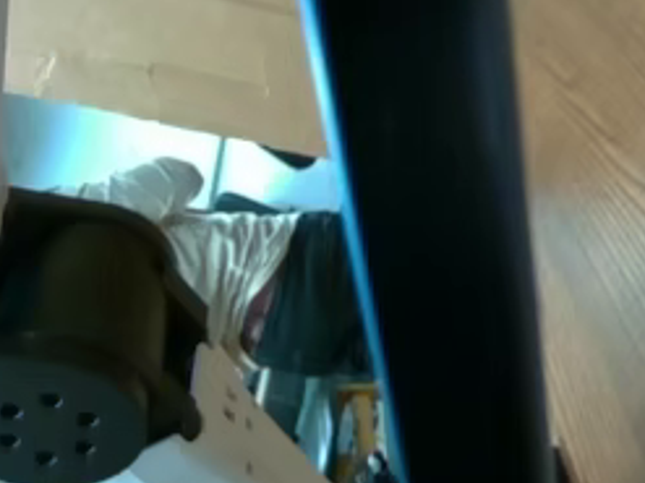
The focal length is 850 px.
How much farther away does the surface at [614, 199] sit than the surface at [43, 304] (cm)? No need to be exact. Return JSON.
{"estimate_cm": 28}
The surface at [596, 147] nearer to the lens than the surface at [66, 471]? Return JSON.
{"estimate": false}
Identify whichever of the surface at [246, 447] and the surface at [570, 262] lies farther from the camera. Return JSON.
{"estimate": "surface at [570, 262]"}
How far away from the viewer does the surface at [45, 439] sit (cm)? No need to be exact. Return JSON.
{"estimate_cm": 30}
